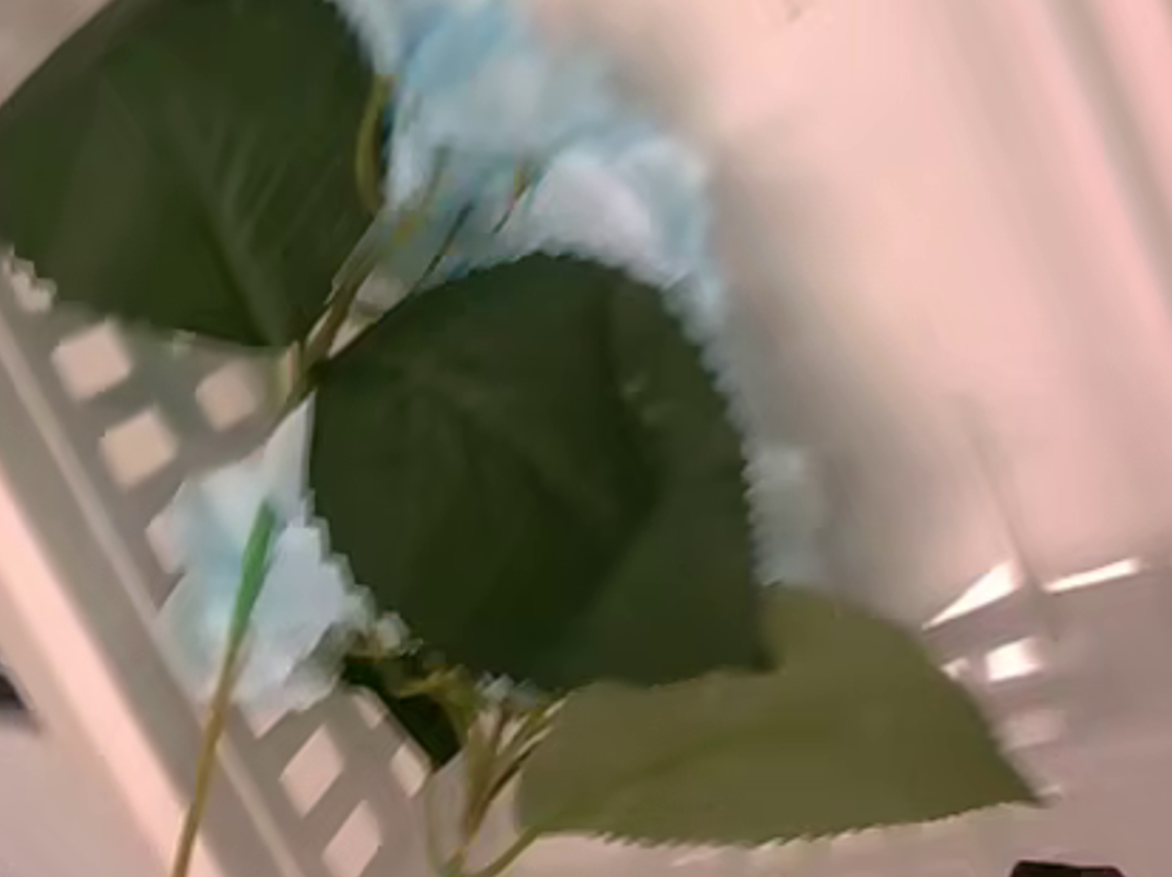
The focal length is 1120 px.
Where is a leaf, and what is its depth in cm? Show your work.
Pixel: (214, 149)
Edge pixels: (79, 302), (338, 15)
Span in the image = √((338 − 79)² + (302 − 15)²) = 387 px
Actual span ≈ 8.2 cm
Distance = focal length × actual span / span in the image = 1120 × 8.2 / 387 = 23.7 cm
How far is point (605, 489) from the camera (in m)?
0.22
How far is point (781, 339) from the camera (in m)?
0.29
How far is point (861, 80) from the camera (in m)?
0.27
